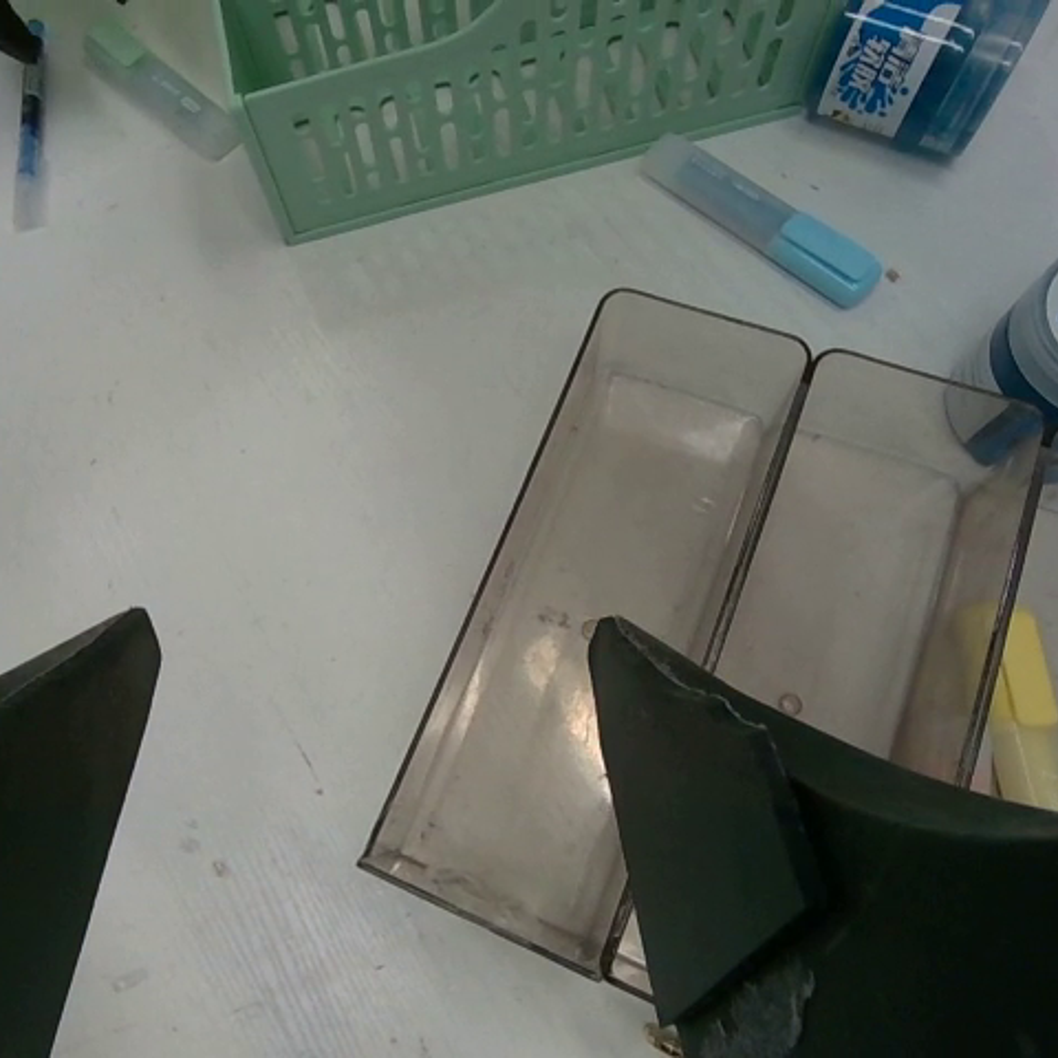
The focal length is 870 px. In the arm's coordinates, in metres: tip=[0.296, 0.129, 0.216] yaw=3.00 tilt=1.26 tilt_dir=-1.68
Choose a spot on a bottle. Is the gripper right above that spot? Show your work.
Bottle: pixel (909, 71)
Where the gripper would land: (447, 768)
Error right in the image ≈ 0.197 m
Error up in the image ≈ 0.270 m
Image right, in the arm's axes = (cos(yaw), sin(yaw)) = (cos(3.00), sin(3.00)) = (-0.990, 0.141)
Image up, in the arm's axes = (-sin(yaw), cos(yaw)) = (-0.141, -0.990)
Move = error right × image right + error up × image up = 0.197 × (-0.990, 0.141) + 0.270 × (-0.141, -0.990) = (-0.233, -0.240) m
Target = tip + move = (0.296, 0.129) + (-0.233, -0.240) = (0.063, -0.111) m
Distance to move = √((-0.233)² + (-0.240)²) = 0.334 m
Lined up (within 0.02 m)? 0.334 ≥ 0.02, so no
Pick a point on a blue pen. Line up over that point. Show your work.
Blue pen: pixel (34, 137)
Where the gripper would land: (447, 768)
Error right in the image ≈ -0.221 m
Error up in the image ≈ 0.330 m
Image right, in the arm's axes = (cos(yaw), sin(yaw)) = (cos(3.00), sin(3.00)) = (-0.990, 0.141)
Image up, in the arm's axes = (-sin(yaw), cos(yaw)) = (-0.141, -0.990)
Move = error right × image right + error up × image up = -0.221 × (-0.990, 0.141) + 0.330 × (-0.141, -0.990) = (0.172, -0.358) m
Target = tip + move = (0.296, 0.129) + (0.172, -0.358) = (0.468, -0.229) m
Distance to move = √(0.172² + (-0.358)²) = 0.397 m
Lined up before moving (within 0.02 m)? 0.397 ≥ 0.02, so no
